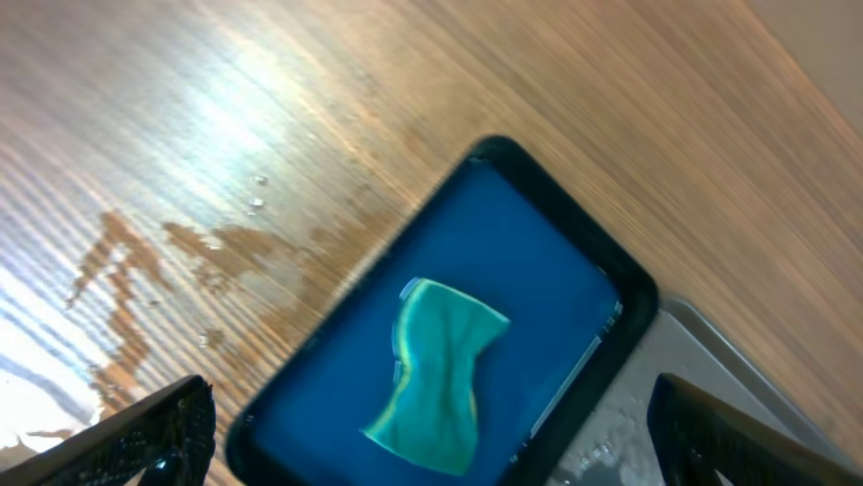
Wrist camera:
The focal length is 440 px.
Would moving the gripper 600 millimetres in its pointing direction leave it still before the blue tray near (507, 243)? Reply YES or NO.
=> NO
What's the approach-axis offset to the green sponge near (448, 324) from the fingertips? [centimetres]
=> 16.6 centimetres.
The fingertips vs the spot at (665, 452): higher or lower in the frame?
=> In the frame, the fingertips appear higher than the spot at (665, 452).
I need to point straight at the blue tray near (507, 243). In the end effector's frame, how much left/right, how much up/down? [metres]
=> The gripper should go 0.058 metres to the right and 0.074 metres down.
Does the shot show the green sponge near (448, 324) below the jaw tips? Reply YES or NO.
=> NO.
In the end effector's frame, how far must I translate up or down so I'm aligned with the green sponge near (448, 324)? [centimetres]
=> It's 10.3 centimetres down in the gripper's frame.
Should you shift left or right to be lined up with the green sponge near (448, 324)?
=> Right, as far as I can tell.
